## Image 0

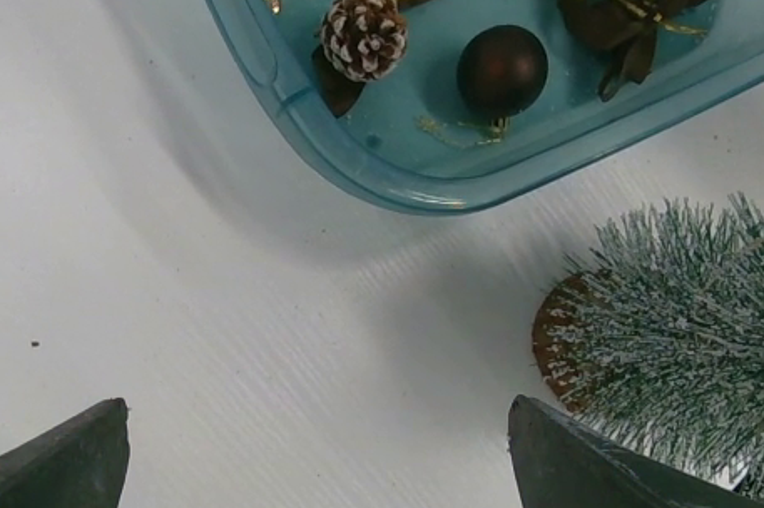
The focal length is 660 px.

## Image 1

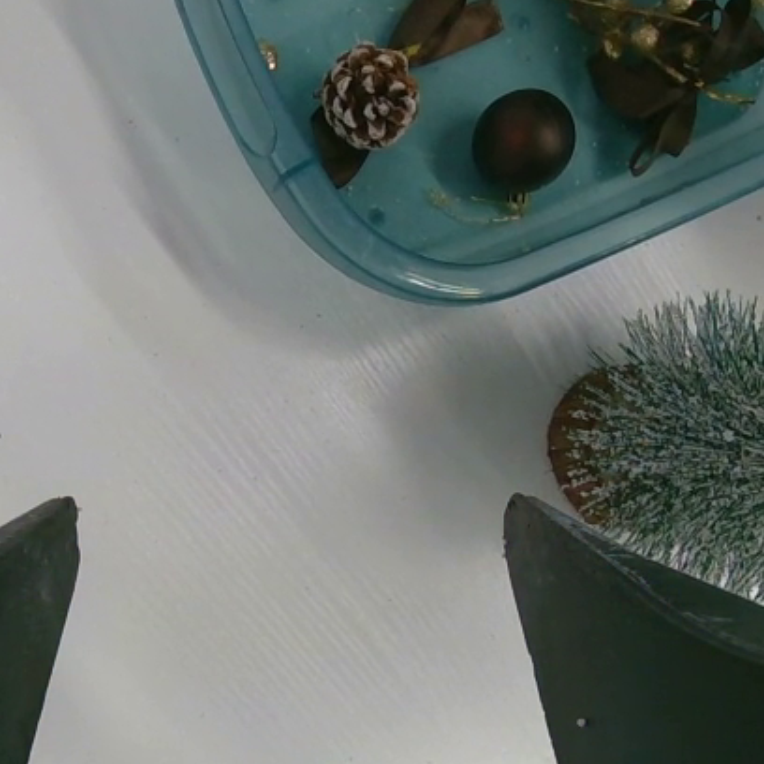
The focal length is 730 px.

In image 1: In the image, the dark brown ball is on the right.
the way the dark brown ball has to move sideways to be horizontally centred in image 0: left.
